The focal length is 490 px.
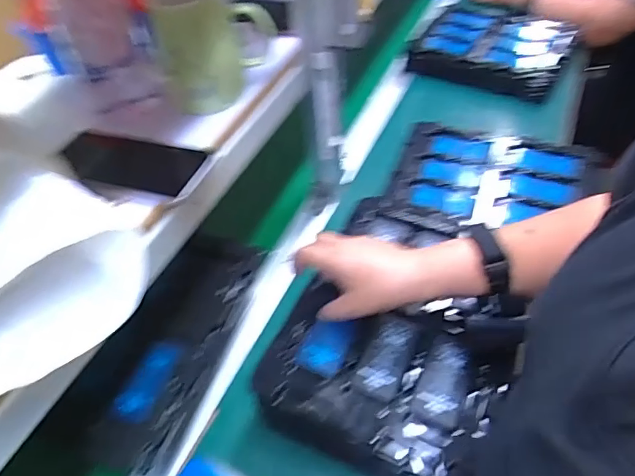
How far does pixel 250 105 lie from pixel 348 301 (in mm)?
245

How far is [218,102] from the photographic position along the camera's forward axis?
0.52m

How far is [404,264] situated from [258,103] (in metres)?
0.25

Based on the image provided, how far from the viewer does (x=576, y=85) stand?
0.85m

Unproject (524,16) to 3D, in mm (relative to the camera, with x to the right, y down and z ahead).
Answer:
(424, -454, 1009)

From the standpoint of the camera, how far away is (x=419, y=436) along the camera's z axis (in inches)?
16.70

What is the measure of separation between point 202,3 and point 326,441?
46.1cm

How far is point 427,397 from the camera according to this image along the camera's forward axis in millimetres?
446

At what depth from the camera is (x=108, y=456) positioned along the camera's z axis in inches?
18.29

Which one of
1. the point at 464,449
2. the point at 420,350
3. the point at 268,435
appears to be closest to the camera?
the point at 464,449

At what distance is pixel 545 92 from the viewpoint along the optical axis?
2.910 ft

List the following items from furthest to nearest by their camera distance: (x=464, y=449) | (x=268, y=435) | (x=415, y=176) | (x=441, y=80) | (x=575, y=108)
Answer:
(x=441, y=80), (x=575, y=108), (x=415, y=176), (x=268, y=435), (x=464, y=449)

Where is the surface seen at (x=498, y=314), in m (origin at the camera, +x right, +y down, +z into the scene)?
(0.155, 0.066, 0.422)

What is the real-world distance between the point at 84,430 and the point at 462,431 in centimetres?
35.3

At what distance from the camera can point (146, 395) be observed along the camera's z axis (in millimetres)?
499

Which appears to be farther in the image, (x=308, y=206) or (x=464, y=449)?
(x=308, y=206)

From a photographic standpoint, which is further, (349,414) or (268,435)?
(268,435)

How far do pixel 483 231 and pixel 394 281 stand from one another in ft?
0.30

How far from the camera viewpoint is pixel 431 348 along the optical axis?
0.48 meters

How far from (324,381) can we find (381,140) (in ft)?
1.53

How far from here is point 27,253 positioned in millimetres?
316

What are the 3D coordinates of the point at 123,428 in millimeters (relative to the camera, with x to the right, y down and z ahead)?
(-189, 185, 479)

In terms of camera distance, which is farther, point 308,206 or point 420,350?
point 308,206
